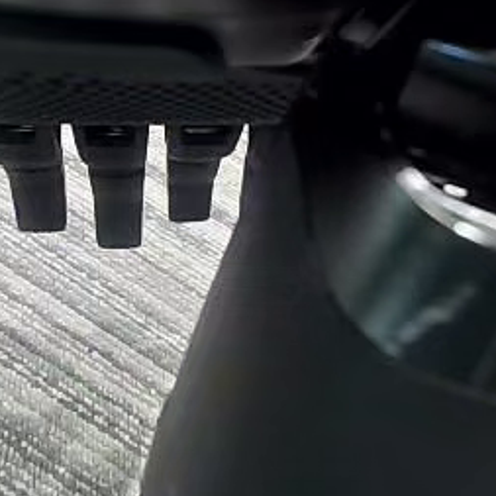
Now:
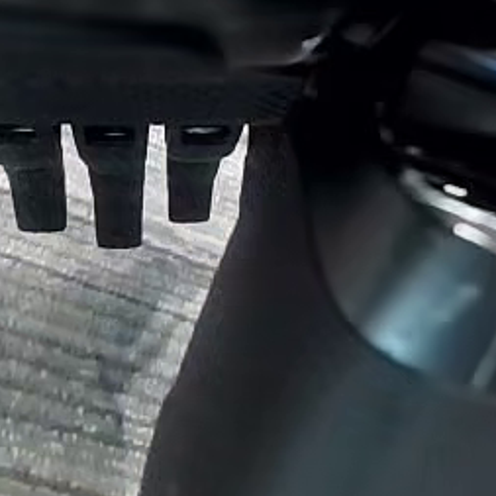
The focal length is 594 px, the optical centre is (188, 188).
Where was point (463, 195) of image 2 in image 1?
on the gripper
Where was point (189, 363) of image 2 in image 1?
on the gripper
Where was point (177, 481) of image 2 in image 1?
on the gripper
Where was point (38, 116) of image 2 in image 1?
on the gripper
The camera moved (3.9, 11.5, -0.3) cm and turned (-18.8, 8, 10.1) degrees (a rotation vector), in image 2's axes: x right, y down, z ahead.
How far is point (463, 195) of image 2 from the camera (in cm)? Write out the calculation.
In image 1: it moves with the camera, so can't triangulate
Depth ≈ 5.9 cm
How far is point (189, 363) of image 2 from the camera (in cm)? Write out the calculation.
In image 1: it moves with the camera, so can't triangulate
Depth ≈ 9.8 cm
